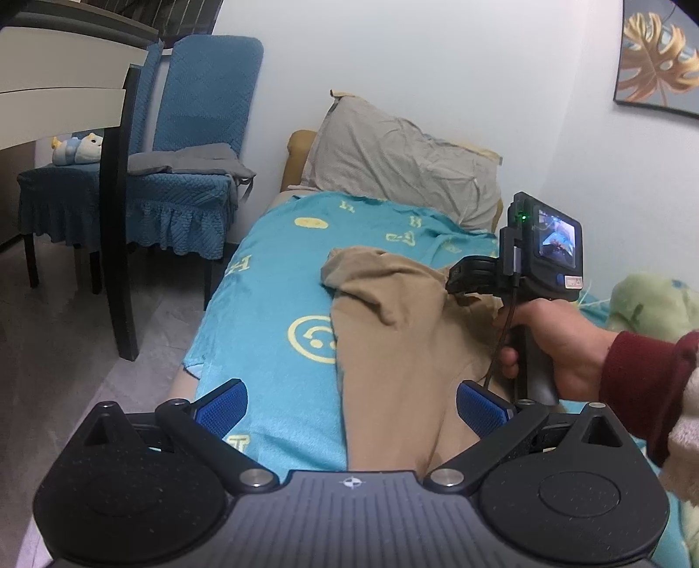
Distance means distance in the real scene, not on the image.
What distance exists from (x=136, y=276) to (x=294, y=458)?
114.6 cm

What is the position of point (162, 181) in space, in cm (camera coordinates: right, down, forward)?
(-51.1, -33.1, 72.4)

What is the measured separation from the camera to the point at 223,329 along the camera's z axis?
0.330 meters

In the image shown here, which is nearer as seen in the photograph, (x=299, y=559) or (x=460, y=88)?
(x=299, y=559)

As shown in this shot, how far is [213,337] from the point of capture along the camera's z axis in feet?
1.052

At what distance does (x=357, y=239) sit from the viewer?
2.083ft

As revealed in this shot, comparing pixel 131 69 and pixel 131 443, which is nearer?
pixel 131 443

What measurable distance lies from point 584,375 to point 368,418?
0.187 m

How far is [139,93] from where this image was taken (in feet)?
2.791

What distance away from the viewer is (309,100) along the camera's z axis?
103.2cm

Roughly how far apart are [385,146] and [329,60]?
44.6 centimetres

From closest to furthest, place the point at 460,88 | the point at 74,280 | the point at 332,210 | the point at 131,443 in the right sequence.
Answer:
the point at 131,443 → the point at 332,210 → the point at 74,280 → the point at 460,88

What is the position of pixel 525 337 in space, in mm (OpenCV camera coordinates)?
(162, 31, 274)

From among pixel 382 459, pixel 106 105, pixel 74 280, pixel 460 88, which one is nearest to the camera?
pixel 382 459

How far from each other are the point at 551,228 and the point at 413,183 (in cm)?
79.2

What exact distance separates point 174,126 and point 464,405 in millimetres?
1312

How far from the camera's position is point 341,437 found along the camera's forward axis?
233 millimetres

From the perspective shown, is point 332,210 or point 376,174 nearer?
point 332,210

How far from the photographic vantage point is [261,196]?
3.921ft

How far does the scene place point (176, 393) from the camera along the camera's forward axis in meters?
0.249

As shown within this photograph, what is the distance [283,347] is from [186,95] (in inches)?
45.54

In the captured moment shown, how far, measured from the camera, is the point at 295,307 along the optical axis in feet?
1.249

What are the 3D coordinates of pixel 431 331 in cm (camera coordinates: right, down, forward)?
(8.3, 2.8, 33.4)
